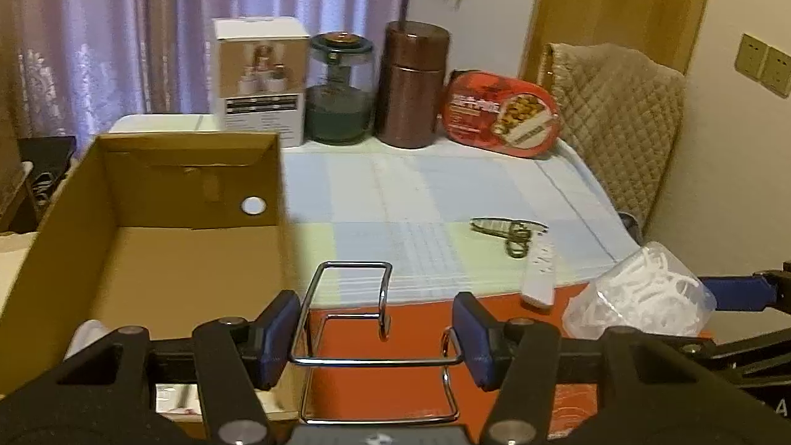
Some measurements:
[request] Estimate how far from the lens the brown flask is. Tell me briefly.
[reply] Around 68.4 cm.
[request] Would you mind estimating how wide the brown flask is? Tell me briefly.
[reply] Just about 10.2 cm.
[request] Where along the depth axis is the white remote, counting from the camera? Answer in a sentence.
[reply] The depth is 50.8 cm.
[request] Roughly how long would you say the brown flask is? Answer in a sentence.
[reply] I'd guess 20.8 cm.
